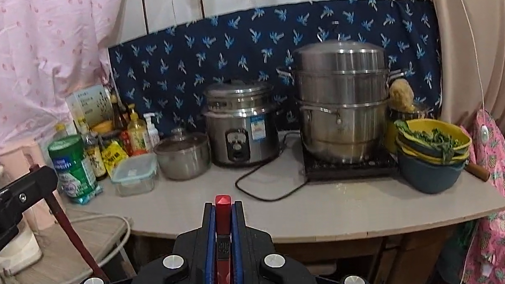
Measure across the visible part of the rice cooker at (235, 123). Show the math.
True size ≈ 22.2 cm
Edges: (206, 125), (275, 121)
Size in the image = √((275 - 206)² + (125 - 121)²) = 69 px
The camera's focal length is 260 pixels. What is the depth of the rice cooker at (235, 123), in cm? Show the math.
Distance = focal length × true size / size in the image = 260 × 22.2 / 69 = 83.7 cm
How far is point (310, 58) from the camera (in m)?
0.614
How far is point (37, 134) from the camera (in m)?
0.725
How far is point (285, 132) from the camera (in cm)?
107.6
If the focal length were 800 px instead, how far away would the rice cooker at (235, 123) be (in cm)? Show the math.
Distance = focal length × true size / size in the image = 800 × 22.2 / 69 = 257.4 cm
